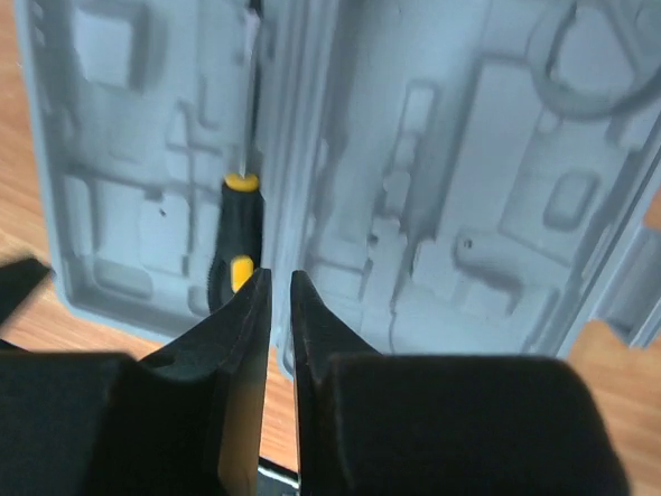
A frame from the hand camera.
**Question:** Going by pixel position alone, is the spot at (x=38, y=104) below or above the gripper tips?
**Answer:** above

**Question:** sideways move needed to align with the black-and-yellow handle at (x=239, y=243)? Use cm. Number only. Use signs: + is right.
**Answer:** -2.0

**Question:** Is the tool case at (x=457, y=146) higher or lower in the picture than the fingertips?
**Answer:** higher

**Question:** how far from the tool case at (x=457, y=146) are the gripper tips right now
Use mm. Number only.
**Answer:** 89

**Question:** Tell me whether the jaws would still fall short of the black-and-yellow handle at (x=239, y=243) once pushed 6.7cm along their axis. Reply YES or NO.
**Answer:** NO

